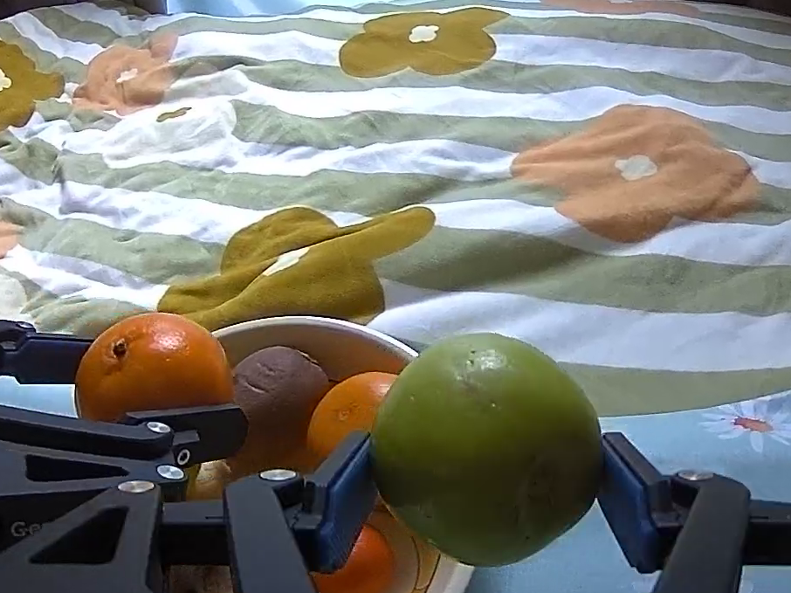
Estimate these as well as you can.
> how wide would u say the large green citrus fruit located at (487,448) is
45 millimetres
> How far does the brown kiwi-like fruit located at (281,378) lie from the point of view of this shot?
283 millimetres
